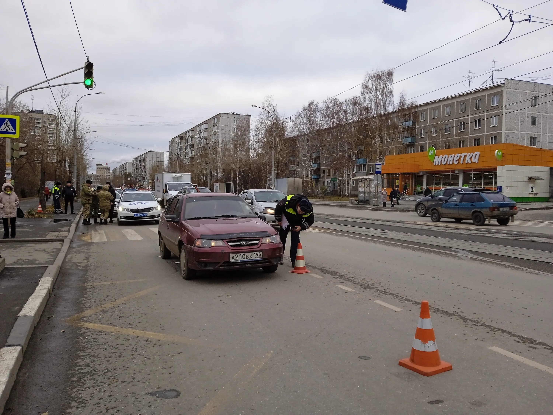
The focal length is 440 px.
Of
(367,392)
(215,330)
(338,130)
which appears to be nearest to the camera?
(367,392)

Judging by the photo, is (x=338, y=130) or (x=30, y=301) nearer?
(x=30, y=301)

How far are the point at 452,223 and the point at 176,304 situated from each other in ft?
60.7

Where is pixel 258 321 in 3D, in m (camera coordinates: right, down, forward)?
(-0.21, 1.34, 5.19)

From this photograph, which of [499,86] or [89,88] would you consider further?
[499,86]

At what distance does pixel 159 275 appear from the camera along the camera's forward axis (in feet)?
26.5

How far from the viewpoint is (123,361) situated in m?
4.04

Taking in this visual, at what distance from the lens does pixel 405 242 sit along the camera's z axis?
13078 mm

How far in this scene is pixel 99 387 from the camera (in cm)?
354

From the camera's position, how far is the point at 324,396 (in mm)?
3332

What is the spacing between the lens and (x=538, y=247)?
40.2 feet

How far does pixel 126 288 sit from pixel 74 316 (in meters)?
1.51

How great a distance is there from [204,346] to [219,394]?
105 centimetres

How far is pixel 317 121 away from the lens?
64.9 metres

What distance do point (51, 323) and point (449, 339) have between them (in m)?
4.55

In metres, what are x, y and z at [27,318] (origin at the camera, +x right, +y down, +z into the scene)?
(-2.80, 1.24, 4.95)

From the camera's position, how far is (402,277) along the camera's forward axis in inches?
304

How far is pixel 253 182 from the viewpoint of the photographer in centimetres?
7219

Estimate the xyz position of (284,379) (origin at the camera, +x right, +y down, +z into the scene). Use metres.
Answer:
(0.07, 1.41, 3.62)

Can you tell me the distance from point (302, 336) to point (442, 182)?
148 ft

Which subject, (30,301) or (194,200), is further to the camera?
(194,200)

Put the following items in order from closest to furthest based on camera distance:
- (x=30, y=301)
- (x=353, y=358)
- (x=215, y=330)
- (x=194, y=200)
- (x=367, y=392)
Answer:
(x=367, y=392) → (x=353, y=358) → (x=215, y=330) → (x=30, y=301) → (x=194, y=200)

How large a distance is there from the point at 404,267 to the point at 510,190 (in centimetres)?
3557
